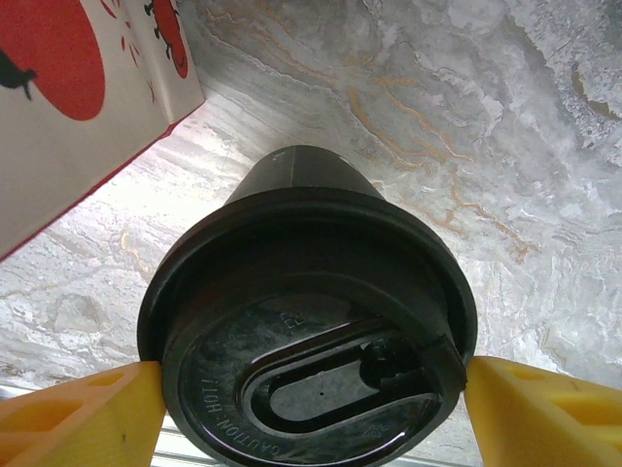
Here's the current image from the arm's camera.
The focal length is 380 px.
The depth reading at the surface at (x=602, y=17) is 166 millimeters.
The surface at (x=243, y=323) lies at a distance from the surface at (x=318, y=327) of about 16 millimeters.
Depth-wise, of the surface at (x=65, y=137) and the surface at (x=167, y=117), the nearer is the surface at (x=65, y=137).
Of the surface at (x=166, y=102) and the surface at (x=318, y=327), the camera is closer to the surface at (x=318, y=327).
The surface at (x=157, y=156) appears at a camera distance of 186 millimeters.
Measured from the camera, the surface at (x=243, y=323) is 81 millimeters away.
